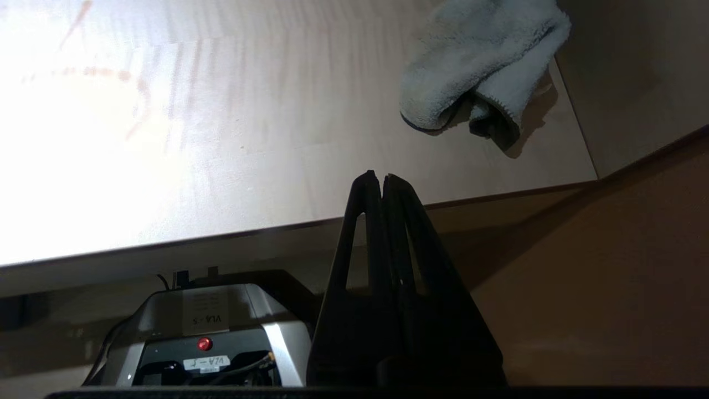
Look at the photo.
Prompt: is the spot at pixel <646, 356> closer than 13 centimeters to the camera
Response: no

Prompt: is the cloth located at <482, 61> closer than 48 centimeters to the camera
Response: yes

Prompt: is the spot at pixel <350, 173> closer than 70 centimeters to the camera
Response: yes

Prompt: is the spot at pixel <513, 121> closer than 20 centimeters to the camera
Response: no

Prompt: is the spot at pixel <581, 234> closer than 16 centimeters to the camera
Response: no

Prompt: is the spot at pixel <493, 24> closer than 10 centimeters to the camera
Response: no

